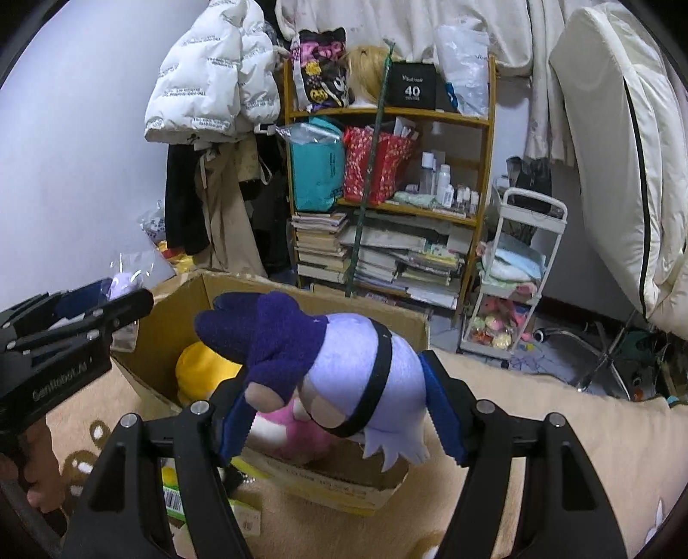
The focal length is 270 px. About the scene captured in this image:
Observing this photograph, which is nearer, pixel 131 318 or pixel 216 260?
pixel 131 318

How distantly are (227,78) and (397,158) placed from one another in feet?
1.933

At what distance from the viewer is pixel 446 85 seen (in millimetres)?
602

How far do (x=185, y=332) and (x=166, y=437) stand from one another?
0.226 meters

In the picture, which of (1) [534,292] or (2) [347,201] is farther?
(2) [347,201]

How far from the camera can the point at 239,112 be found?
2.243ft

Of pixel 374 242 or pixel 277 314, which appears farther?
pixel 374 242

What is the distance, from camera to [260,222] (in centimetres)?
108.5

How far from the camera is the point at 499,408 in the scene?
0.232ft

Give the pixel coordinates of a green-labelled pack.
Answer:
(176, 503)

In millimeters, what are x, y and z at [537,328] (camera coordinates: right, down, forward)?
(837, 185, 908)

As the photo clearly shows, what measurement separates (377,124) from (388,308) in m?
0.674

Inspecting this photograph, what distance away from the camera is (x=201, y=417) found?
0.067 metres

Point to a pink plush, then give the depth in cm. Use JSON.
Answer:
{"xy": [280, 434], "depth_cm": 17.4}

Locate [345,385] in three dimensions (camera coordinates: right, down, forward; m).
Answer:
(0.001, 0.035, 0.089)

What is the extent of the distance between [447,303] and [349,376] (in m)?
0.903

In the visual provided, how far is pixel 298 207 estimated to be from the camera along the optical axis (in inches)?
36.94

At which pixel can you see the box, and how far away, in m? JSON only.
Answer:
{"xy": [170, 314], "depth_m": 0.231}

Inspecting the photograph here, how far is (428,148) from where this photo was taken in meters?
0.915

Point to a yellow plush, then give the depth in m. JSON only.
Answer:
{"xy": [202, 366], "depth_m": 0.227}

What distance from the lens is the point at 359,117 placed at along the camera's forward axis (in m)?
0.760
